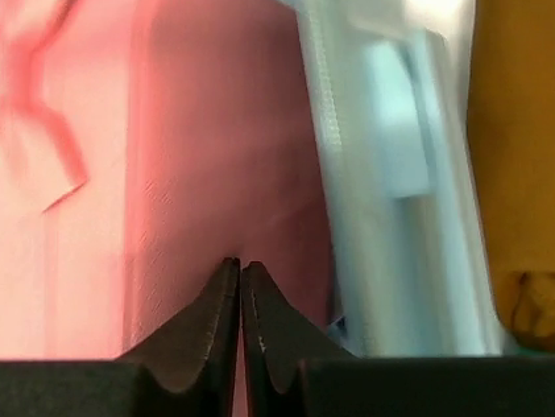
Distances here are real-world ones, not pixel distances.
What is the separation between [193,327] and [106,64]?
0.060m

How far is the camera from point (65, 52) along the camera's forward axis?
0.375 feet

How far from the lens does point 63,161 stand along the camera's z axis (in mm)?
113

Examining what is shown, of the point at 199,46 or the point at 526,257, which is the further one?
the point at 526,257

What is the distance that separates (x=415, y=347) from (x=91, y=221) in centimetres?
8.5

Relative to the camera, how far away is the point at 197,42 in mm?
121

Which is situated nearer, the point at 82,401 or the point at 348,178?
the point at 82,401

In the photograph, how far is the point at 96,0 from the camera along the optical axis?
11.3cm

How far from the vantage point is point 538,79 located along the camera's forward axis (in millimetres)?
193

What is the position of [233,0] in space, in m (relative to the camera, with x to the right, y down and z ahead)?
(-0.011, -0.054, 0.134)

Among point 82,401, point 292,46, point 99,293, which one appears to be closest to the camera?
point 82,401

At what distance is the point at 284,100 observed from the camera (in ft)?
0.506

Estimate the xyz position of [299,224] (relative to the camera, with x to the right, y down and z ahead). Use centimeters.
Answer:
(0.7, 0.5, 16.3)

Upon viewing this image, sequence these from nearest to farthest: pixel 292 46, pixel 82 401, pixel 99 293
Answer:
1. pixel 82 401
2. pixel 99 293
3. pixel 292 46

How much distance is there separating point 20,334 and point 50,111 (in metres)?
0.057

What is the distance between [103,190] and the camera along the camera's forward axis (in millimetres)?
112

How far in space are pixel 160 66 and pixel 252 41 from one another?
0.037m

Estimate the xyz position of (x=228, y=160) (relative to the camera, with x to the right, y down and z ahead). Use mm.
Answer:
(-13, -12, 132)

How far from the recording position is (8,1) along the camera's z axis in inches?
4.63

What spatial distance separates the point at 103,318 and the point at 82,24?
0.066 metres

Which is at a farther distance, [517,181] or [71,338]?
[517,181]

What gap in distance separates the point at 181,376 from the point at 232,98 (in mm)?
81

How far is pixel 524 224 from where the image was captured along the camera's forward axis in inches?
7.99
